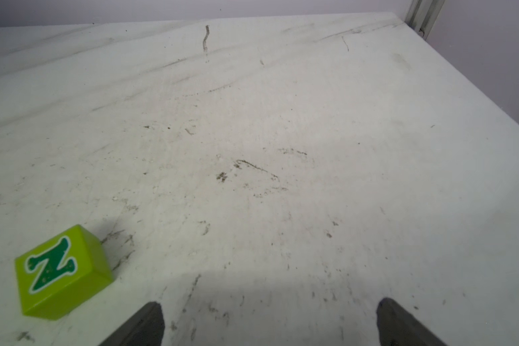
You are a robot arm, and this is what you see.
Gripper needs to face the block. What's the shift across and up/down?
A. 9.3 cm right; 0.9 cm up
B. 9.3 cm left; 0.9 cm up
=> B
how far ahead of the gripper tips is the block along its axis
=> 1.2 cm
